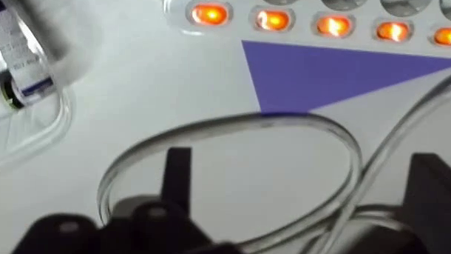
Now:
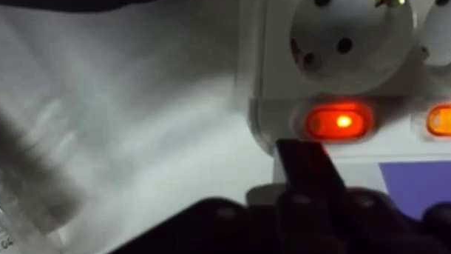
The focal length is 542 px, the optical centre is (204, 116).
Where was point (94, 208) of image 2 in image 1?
[76, 53]
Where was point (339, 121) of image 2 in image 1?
[210, 14]
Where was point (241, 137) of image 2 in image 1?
[160, 18]
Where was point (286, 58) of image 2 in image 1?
out of view
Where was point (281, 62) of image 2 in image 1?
out of view
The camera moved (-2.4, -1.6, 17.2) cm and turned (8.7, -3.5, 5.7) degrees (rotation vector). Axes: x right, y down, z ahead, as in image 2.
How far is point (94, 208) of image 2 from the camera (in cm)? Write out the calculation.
In image 1: (76, 53)
Lens distortion: small
Corrected for the turn = (76, 53) rotated by (-8.7, 3.5, -5.7) degrees = (110, 147)
Disparity in y = 147 - 208 = -61 px
Pixels from centre = 147 - 116 = 31 px
Depth = (focal length * move down - pixels from centre * move ahead) / disparity = (542 * (-1.6) - 31 * 17.2) / (-61) = (-867.2 - 533.2) / (-61) = -1400.4 / (-61) = 23.0 cm
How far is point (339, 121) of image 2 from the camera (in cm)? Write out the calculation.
In image 1: (210, 14)
Lens distortion: small
Corrected for the turn = (210, 14) rotated by (-8.7, 3.5, -5.7) degrees = (237, 96)
Disparity in x = 237 - 339 = -102 px
Pixels from centre = 237 - 204 = 33 px
Depth = (focal length * move right - pixels from centre * move ahead) / disparity = (542 * (-2.4) - 33 * 17.2) / (-102) = (-1300.8 - 567.6) / (-102) = -1868.4 / (-102) = 18.3 cm
